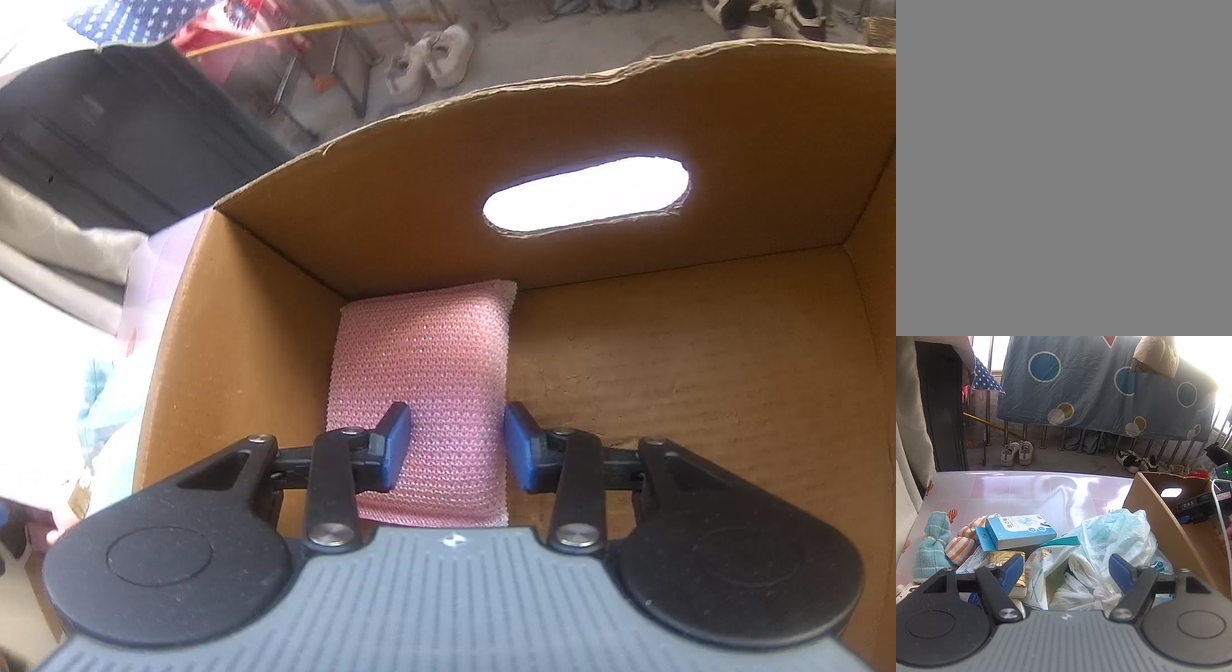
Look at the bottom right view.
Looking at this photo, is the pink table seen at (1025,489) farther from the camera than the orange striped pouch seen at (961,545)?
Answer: yes
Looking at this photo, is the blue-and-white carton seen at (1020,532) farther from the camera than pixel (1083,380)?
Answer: no
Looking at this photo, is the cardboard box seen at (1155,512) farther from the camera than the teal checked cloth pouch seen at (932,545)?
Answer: yes
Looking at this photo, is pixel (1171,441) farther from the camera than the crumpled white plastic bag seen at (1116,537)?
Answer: yes
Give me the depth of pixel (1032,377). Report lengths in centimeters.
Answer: about 105.0 cm
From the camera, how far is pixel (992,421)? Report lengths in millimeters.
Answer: about 1317 mm
